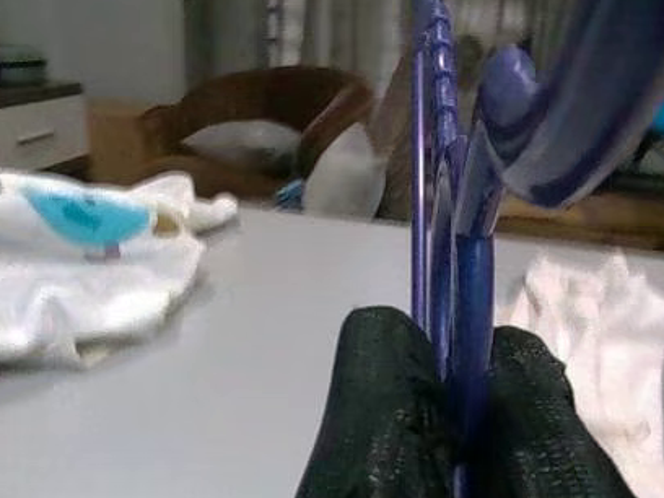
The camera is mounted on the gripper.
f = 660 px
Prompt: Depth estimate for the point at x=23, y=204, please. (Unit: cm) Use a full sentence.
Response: The point at x=23, y=204 lies at roughly 41.6 cm from the camera.

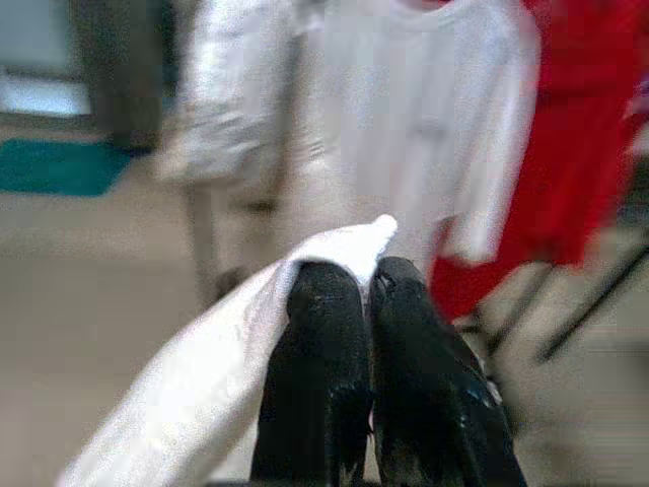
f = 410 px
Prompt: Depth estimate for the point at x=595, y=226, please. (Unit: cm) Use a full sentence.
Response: The point at x=595, y=226 lies at roughly 53.9 cm from the camera.

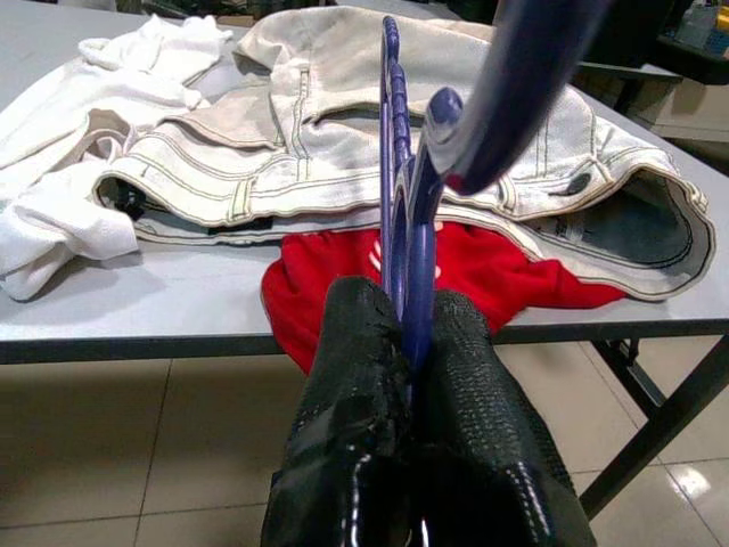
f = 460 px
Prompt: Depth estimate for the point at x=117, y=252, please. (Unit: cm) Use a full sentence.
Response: The point at x=117, y=252 lies at roughly 24.0 cm from the camera.

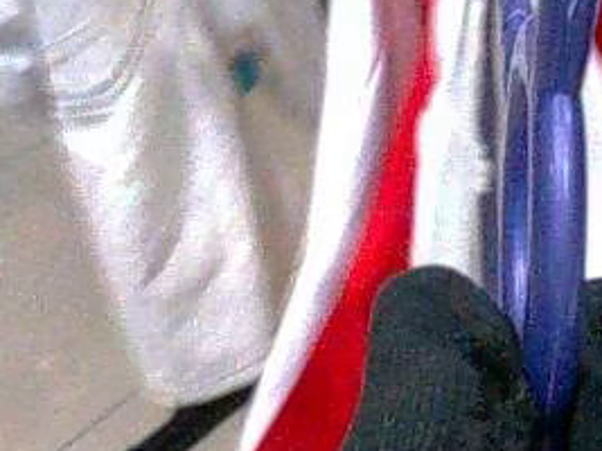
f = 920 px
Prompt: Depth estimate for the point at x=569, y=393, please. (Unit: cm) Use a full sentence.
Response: The point at x=569, y=393 lies at roughly 7.9 cm from the camera.

